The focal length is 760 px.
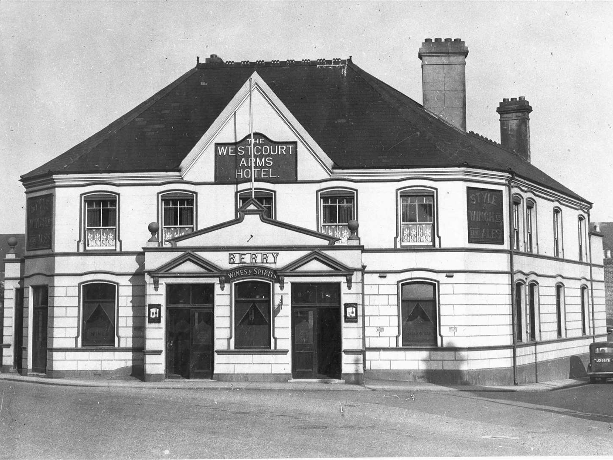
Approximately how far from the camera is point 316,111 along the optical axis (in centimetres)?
3000

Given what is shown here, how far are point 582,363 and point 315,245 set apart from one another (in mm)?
16616

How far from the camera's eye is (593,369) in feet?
103

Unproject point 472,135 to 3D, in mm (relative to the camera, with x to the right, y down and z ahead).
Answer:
(7373, -4193, 33885)

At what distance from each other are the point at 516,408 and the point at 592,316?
64.7 ft

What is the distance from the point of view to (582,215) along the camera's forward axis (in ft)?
121

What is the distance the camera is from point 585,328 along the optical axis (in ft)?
119

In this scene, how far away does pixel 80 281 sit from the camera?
90.9 feet

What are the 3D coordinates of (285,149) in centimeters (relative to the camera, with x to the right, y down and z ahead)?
(-77, -293, 2784)

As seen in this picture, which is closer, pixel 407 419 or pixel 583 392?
pixel 407 419

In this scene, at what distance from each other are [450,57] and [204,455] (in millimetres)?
24500

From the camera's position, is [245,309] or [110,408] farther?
[245,309]

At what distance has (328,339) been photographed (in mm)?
25048

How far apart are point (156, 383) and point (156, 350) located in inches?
41.5

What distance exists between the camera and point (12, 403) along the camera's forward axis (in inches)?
725

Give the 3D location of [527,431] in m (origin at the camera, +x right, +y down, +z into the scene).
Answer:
(4.35, 3.96, 14.99)

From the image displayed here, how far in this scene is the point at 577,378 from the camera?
33673 millimetres

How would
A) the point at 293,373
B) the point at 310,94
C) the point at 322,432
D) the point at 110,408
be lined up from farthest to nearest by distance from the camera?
the point at 310,94 → the point at 293,373 → the point at 110,408 → the point at 322,432

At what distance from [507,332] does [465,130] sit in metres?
9.17

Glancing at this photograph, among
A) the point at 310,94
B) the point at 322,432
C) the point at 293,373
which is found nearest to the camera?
the point at 322,432

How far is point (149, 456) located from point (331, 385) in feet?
40.6

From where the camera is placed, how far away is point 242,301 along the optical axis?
25.2 meters

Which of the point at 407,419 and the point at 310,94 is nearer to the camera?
the point at 407,419
